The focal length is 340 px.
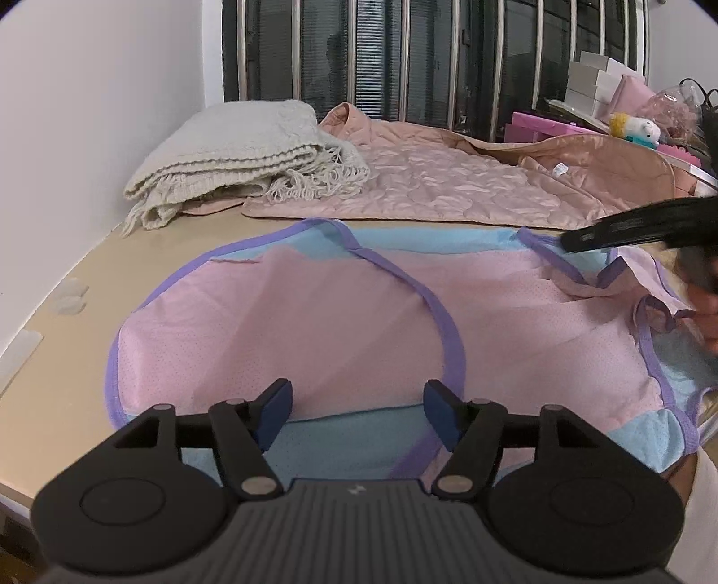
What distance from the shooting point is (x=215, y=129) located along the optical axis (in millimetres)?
416

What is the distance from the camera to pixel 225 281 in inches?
10.50

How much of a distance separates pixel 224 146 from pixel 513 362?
1.361 feet

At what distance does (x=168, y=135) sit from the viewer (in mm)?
548

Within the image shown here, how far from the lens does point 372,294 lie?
0.819ft

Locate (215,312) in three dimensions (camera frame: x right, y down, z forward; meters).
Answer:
(-0.103, 0.004, 0.232)

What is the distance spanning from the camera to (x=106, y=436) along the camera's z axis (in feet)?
0.457

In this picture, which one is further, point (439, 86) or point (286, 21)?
point (439, 86)

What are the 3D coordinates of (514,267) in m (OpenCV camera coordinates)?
(0.145, -0.035, 0.285)

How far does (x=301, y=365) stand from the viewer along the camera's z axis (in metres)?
0.191

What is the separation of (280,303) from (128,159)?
0.426 m

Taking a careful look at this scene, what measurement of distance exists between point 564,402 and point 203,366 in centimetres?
21.4

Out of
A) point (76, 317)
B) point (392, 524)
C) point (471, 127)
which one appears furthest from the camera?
point (471, 127)

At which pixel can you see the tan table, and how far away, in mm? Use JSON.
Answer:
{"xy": [90, 269], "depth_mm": 295}

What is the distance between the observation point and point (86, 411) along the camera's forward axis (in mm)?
150

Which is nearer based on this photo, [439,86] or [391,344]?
[391,344]

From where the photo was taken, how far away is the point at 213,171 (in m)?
0.379

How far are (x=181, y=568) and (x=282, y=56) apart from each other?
3.012ft
